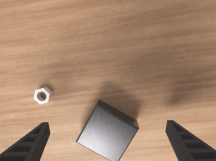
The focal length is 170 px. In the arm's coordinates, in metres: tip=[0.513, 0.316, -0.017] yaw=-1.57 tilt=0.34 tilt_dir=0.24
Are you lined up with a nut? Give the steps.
Nut: at (39, 97)
Spot straight below the gripper: (108, 125)
Offset right in the image ≈ -0.061 m
Offset up in the image ≈ 0.018 m
Image right, in the arm's axes = (cos(yaw), sin(yaw)) = (cos(-1.57), sin(-1.57)) = (0.001, -1.000)
Image up, in the arm's axes = (-sin(yaw), cos(yaw)) = (1.000, 0.001)
Move = offset right · image right + offset up · image up = -0.061 · (0.001, -1.000) + 0.018 · (1.000, 0.001) = (0.018, 0.061) m
New position = tip + move = (0.513, 0.316) + (0.018, 0.061) = (0.531, 0.377) m
Distance to move = √(0.018² + 0.061²) = 0.064 m
Lined up (within 0.02 m)? 0.064 ≥ 0.02, so no
